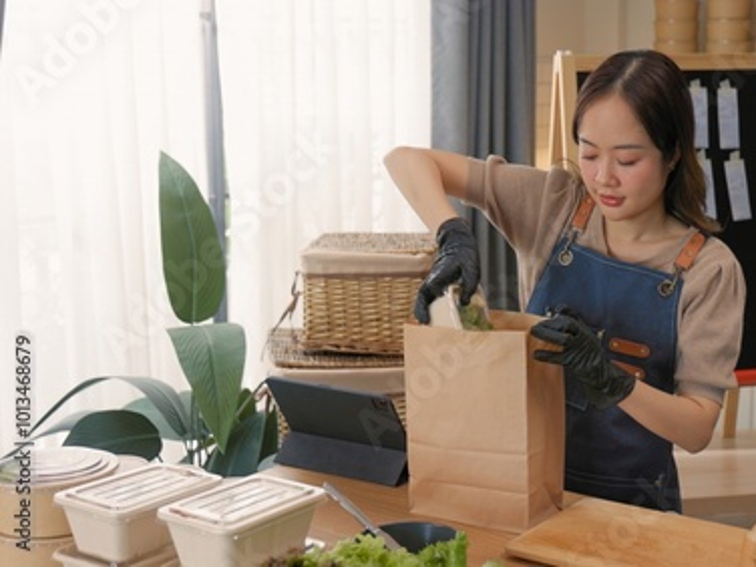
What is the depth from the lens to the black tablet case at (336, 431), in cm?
207.0
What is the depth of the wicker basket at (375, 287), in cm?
302.0
